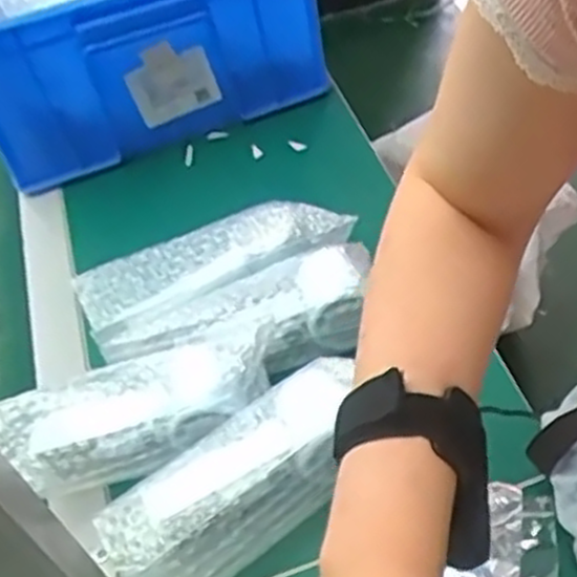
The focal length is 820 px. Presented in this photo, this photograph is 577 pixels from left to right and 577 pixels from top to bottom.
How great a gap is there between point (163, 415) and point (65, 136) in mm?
362

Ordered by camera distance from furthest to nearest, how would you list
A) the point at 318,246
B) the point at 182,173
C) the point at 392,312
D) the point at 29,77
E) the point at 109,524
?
the point at 182,173, the point at 29,77, the point at 318,246, the point at 109,524, the point at 392,312

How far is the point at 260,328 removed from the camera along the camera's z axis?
0.560 meters

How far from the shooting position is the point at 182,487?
52.7 centimetres

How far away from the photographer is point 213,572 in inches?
19.41

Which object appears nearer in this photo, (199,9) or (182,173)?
(199,9)

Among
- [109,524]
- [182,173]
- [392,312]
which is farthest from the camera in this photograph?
[182,173]

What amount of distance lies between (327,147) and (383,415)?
24.10 inches

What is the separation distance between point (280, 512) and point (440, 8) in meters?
2.448

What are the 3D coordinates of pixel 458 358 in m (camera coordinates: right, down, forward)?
(0.075, 0.031, 0.358)

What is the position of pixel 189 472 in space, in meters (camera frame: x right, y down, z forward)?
(-0.063, 0.118, 0.532)

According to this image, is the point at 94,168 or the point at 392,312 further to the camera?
the point at 94,168

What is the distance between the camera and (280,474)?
1.657 ft

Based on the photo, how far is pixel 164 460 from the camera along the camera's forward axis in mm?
550

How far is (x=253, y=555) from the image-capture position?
0.510 metres

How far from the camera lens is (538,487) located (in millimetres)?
518

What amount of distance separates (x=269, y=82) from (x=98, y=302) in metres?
0.351

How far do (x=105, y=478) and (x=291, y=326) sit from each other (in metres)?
0.167

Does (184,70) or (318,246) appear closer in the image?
(318,246)

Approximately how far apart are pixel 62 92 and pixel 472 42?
0.540 metres

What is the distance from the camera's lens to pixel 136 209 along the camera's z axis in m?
0.863

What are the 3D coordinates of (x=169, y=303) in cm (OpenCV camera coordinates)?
(-8.5, 1.2, 62.2)

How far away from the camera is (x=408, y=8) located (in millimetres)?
2571
